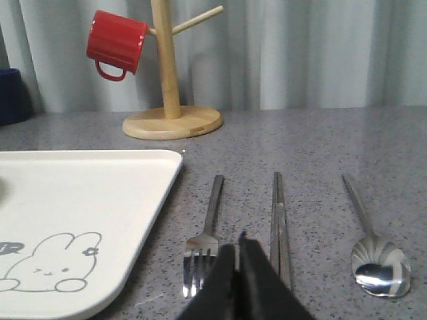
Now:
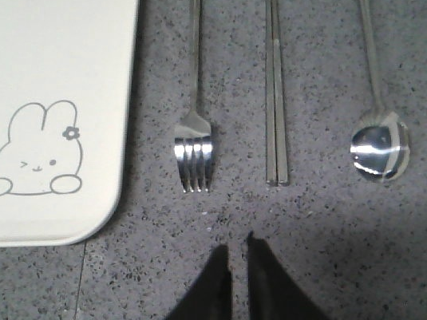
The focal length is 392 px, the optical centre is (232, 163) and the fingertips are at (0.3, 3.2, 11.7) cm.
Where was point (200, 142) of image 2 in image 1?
[208, 251]
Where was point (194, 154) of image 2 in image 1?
[200, 260]
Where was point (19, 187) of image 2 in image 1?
[25, 285]
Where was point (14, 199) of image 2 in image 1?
[16, 294]
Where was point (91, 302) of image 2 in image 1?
out of view
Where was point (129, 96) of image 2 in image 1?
[150, 229]
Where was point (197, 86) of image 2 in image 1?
[211, 224]
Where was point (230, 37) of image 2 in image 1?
[243, 204]
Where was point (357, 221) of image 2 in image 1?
out of view
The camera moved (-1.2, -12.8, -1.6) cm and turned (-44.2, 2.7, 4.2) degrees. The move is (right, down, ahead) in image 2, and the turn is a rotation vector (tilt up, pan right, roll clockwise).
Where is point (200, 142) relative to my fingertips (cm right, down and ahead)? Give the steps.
Match in image 1: (208, 251)
Lens distortion: small
Without the rotation = (208, 251) rotated by (44.2, -2.7, -4.2) degrees = (178, -75)
Shift in y = -75 - 142 = -217 px
Pixels from centre = -75 - 163 = -238 px
Depth = (focal length * move down - pixels from centre * move ahead) / shift = (392 * (-12.8) - (-238) * (-1.6)) / (-217) = (-5017.6 - 380.8) / (-217) = -5398.4 / (-217) = 24.9 cm
Right of the camera = (x - centre x) * depth / focal length = (200 - 232) * 24.9 / 392 = -2.0 cm
Down from the camera = (y - centre y) * depth / focal length = (142 - 163) * 24.9 / 392 = -1.3 cm
From the fingertips = (right, down, depth) - fingertips = (-2.0, -1.3, 24.9) - (0.3, 3.2, 11.7) = (-2.3, -4.5, 13.2) cm
Between the fingers? no
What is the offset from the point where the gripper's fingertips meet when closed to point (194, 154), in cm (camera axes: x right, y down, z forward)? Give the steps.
Match in image 1: (200, 260)
Lens distortion: small
Without the rotation = (200, 260) rotated by (44.2, -2.7, -4.2) degrees = (171, -63)
Shift in y = -63 - 154 = -217 px
Pixels from centre = -63 - 163 = -226 px
Depth = (focal length * move down - pixels from centre * move ahead) / shift = (392 * (-12.8) - (-226) * (-1.6)) / (-217) = (-5017.6 - 361.6) / (-217) = -5379.2 / (-217) = 24.8 cm
Right of the camera = (x - centre x) * depth / focal length = (194 - 232) * 24.8 / 392 = -2.4 cm
Down from the camera = (y - centre y) * depth / focal length = (154 - 163) * 24.8 / 392 = -0.6 cm
From the fingertips = (right, down, depth) - fingertips = (-2.4, -0.6, 24.8) - (0.3, 3.2, 11.7) = (-2.7, -3.8, 13.1) cm
Between the fingers? no
